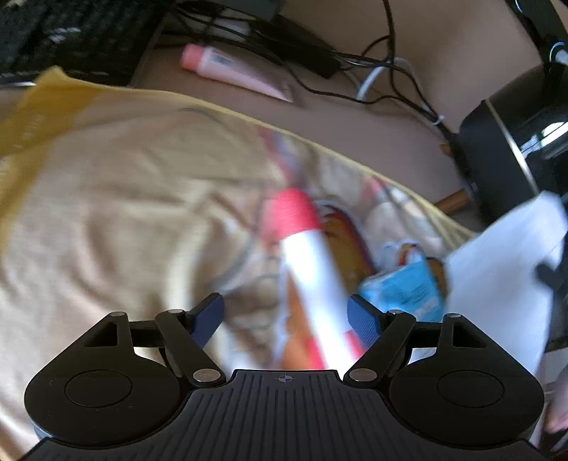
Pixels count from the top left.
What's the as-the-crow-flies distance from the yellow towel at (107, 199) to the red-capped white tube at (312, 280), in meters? About 0.148 m
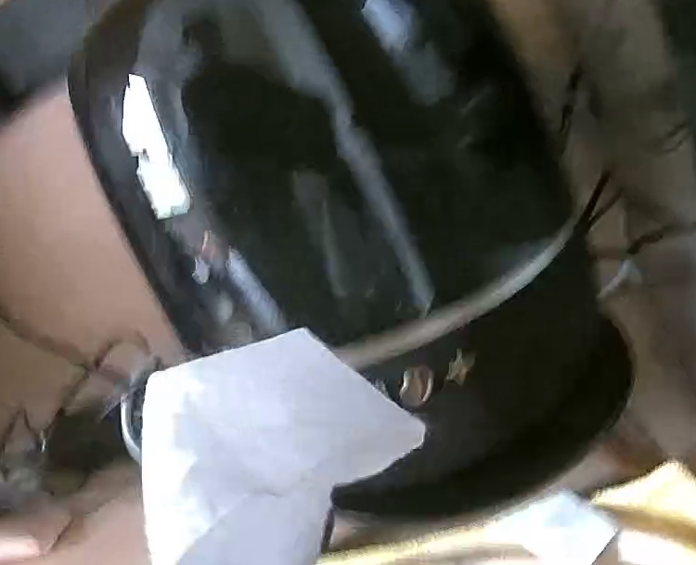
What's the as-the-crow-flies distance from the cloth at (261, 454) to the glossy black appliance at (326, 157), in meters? About 0.157 m
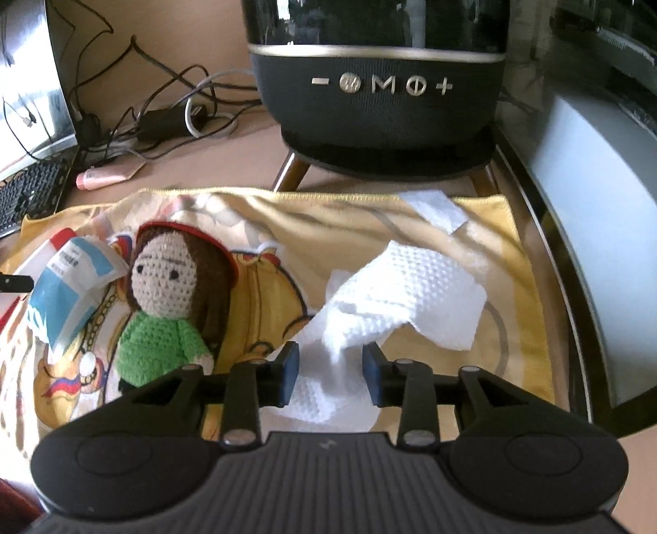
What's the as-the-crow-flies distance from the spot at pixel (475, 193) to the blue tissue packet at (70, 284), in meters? About 0.351 m
